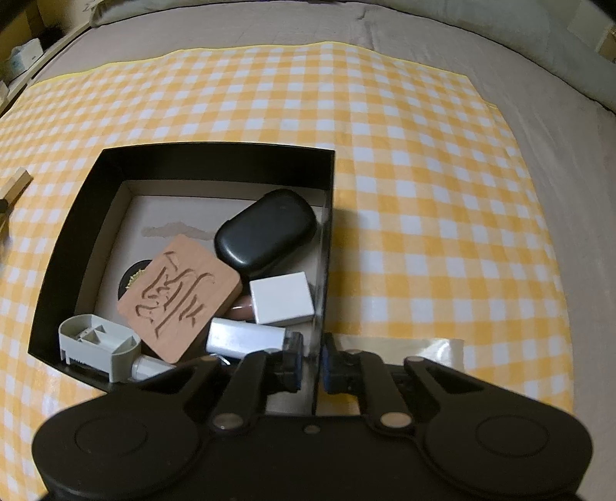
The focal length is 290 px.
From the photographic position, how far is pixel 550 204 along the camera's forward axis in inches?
10.99

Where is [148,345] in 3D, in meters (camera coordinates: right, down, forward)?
(-0.116, 0.054, 0.169)

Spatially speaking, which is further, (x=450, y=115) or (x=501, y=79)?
(x=501, y=79)

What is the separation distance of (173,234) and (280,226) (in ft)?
0.325

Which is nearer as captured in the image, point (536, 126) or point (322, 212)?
point (322, 212)

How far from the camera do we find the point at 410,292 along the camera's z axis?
0.219m

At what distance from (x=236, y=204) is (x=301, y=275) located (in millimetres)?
94

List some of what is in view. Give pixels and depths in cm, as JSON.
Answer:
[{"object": "white block", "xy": [283, 296], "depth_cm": 18.9}, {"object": "yellow-and-white checked cloth", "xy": [423, 173], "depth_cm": 26.8}, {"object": "black box", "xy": [216, 152], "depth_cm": 19.2}, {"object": "flat wooden tile", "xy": [178, 298], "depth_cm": 17.0}, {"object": "rounded black case", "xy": [266, 231], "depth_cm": 19.9}]

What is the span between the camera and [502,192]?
0.275 m

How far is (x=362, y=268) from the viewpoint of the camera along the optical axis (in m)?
0.224

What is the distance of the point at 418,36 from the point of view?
436mm

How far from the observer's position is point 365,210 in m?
0.246

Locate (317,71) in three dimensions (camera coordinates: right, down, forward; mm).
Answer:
(3, -265, 324)

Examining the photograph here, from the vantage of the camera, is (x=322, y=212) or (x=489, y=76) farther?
(x=489, y=76)

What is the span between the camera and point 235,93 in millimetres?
305

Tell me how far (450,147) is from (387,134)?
83 mm

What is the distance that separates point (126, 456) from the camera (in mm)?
36

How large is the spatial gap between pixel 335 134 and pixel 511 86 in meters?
0.466
